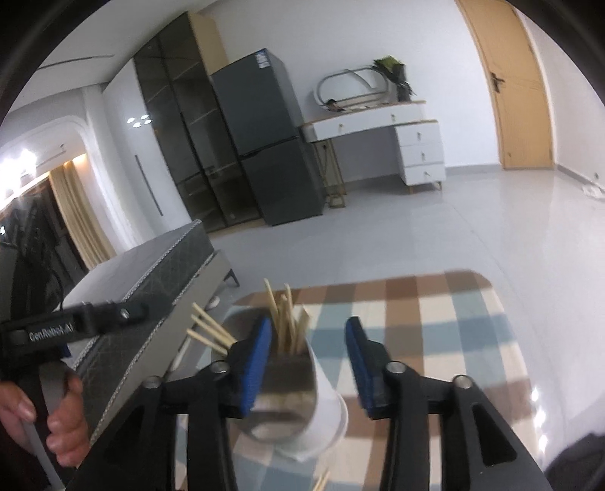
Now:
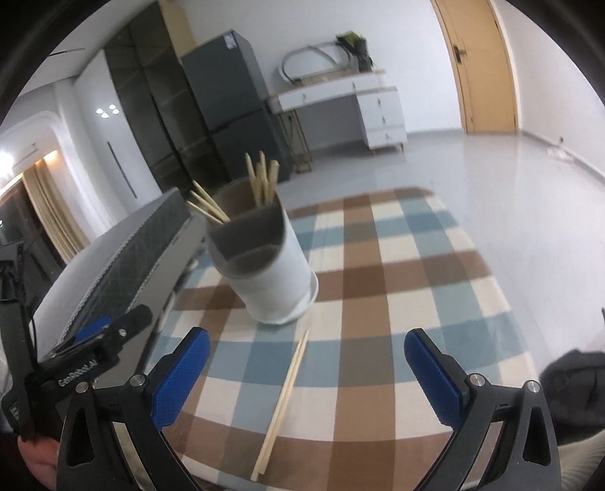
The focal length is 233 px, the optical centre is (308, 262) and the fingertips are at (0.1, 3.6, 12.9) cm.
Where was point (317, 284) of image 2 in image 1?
[348, 416]
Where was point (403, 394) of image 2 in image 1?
out of view
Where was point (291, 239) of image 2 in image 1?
[322, 385]
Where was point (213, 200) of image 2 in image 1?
[221, 327]
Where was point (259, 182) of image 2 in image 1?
[282, 321]
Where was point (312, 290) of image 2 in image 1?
[341, 426]
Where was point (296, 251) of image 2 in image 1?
[326, 395]
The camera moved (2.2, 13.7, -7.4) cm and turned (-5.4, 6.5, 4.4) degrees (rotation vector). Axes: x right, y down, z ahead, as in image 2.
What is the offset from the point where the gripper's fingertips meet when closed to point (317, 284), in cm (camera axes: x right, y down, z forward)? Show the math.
Match in image 1: (348, 416)
Lens distortion: too large to triangulate
Depth by eye ≈ 34.1 cm
Right of the camera = (x - centre x) × depth / focal length = (317 - 308) × 34.1 / 233 = 1.3 cm
Down from the camera = (y - centre y) × depth / focal length = (284 - 262) × 34.1 / 233 = 3.2 cm
From the fingertips = (right, down, depth) - fingertips = (1.3, 3.2, 34.1) - (0.1, 3.6, 12.9) = (1.2, -0.4, 21.2) cm
Between the fingers? no
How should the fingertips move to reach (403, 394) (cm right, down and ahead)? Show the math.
Match in image 1: out of view, so can't triangulate
Depth by eye ≈ 20.2 cm
Right of the camera ≈ 9.9 cm
Down from the camera ≈ 13.9 cm
From the fingertips = (right, down, depth) - fingertips = (9.9, 13.9, 20.2) - (0.1, 3.6, 12.9) = (9.8, 10.3, 7.3) cm
Between the fingers? no
